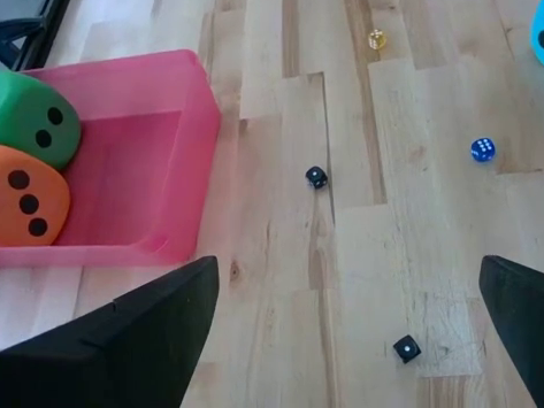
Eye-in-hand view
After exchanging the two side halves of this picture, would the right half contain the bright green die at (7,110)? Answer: yes
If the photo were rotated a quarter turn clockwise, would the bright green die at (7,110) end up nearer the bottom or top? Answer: top
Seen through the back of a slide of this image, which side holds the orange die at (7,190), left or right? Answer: right
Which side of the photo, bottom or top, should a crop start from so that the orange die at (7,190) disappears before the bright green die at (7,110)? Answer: bottom
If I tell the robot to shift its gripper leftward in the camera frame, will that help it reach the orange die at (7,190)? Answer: yes
